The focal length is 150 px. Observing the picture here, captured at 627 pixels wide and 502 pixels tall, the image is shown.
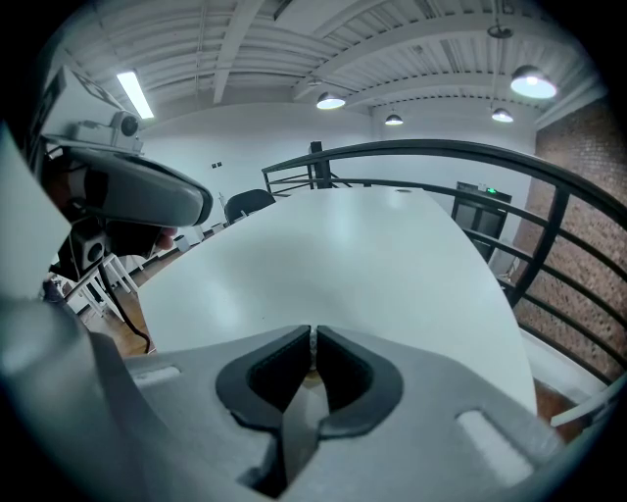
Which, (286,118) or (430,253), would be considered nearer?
(430,253)

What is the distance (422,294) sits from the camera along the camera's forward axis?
13.1cm

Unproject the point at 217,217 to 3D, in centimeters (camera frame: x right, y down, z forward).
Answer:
(-219.7, -81.5, 304.8)

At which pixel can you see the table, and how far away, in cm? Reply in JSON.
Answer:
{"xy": [362, 265], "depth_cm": 18.8}

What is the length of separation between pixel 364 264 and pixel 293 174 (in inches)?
153.56

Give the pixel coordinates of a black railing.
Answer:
[441,157]

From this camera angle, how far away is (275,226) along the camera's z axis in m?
0.36

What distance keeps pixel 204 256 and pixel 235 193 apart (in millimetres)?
3499

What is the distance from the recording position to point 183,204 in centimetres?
6.6

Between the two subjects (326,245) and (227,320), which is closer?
(227,320)

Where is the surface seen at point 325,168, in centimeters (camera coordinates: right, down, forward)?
(11.1, -68.3, 110.5)

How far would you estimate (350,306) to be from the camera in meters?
0.14

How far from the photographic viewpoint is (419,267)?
0.540 feet

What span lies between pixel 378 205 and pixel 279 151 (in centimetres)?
388.3

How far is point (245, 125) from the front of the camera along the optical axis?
2.61 metres

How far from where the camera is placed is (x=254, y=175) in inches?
125.77

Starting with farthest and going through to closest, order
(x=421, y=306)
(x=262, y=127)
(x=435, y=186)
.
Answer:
1. (x=262, y=127)
2. (x=435, y=186)
3. (x=421, y=306)

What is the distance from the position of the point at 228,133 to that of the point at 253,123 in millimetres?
633

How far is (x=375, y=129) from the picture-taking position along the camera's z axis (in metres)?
4.37
